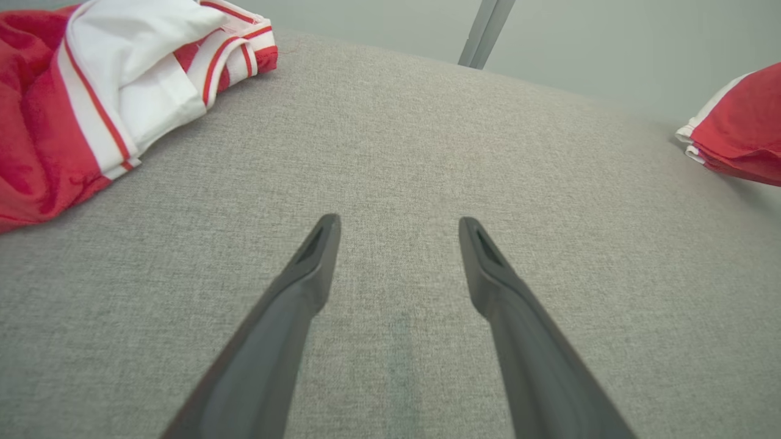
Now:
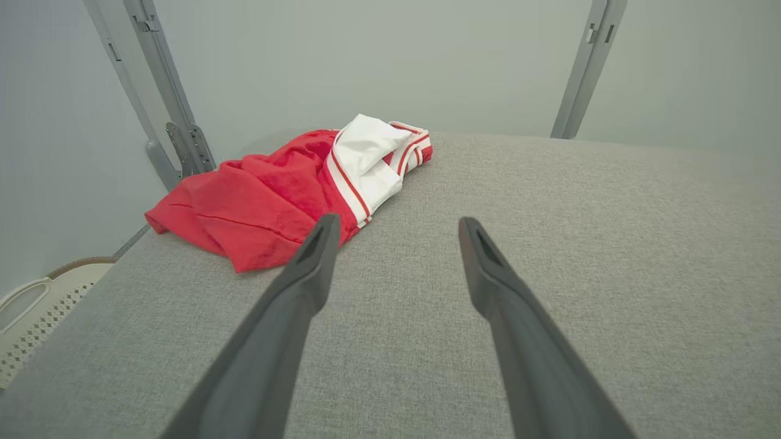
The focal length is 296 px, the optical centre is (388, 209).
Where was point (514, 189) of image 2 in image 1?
[389, 125]
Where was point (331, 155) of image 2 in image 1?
[64, 41]
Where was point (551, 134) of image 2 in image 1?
[459, 60]
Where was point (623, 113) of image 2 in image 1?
[532, 49]
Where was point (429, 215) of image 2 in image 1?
[250, 158]
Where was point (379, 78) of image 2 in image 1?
out of view
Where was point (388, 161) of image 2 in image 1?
[186, 61]
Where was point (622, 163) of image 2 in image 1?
[524, 103]
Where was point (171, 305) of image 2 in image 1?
out of view
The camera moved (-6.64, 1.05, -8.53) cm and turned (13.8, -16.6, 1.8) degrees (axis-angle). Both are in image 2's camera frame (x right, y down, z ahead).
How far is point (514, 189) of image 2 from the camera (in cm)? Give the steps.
Match in image 1: (389, 125)
Lens distortion: small
Corrected for the turn = (389, 125) rotated by (-13.8, 16.6, -1.8) degrees = (474, 196)
Disparity in x = 474 - 514 = -40 px
Pixels from centre = 474 - 388 = 86 px
Depth = (focal length * move right - pixels from centre * move ahead) / disparity = (296 * (-6.64) - 86 * (-8.53)) / (-40) = (-1965.44 - (-733.58)) / (-40) = -1231.86 / (-40) = 30.8 cm
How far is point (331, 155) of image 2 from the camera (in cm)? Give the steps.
Match in image 1: (64, 41)
Lens distortion: too large to triangulate
Depth ≈ 28.9 cm
